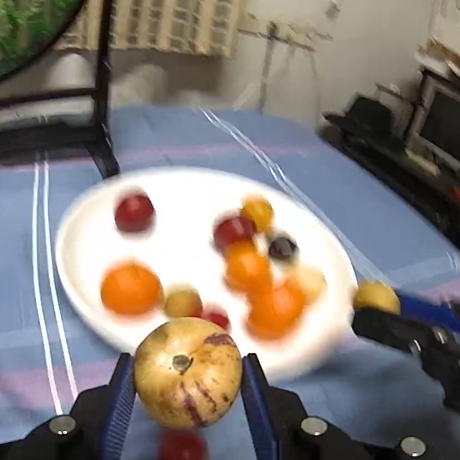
[request] Which border of the frame, left or right, lies nearest the dark fruit at (x=132, y=217)?
1. right
2. left
[reply] 2. left
[request] Which side of the dark fruit at (x=132, y=217), left or right from the camera's view, is farther from the small yellow fruit at (x=372, y=294) for a hand to reach in?
1. right
2. left
[reply] 2. left
[request] Going from the bottom of the image toward the top, which do you get to later: the small yellow fruit at (x=372, y=294) or the red fruit at (x=182, y=449)?
1. the red fruit
2. the small yellow fruit
[reply] 2. the small yellow fruit
[request] Looking from the camera, on which side of the small yellow fruit at (x=372, y=294) would you fail to find the red fruit at (x=182, y=449), right or left?
1. left
2. right
[reply] 2. right
